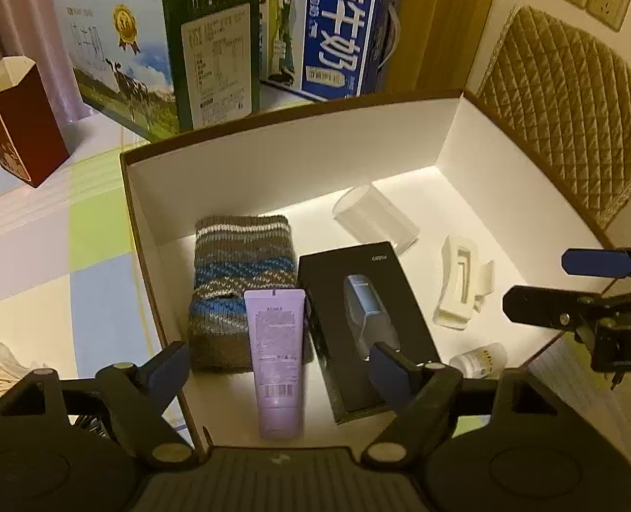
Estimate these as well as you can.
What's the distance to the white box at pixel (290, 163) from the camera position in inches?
About 12.7 inches from the camera.
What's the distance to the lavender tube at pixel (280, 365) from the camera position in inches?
About 9.7 inches from the camera.
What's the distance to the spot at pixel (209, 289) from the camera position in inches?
About 11.1 inches from the camera.
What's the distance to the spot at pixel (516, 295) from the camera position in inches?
About 6.6 inches from the camera.
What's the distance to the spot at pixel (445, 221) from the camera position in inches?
About 15.2 inches from the camera.
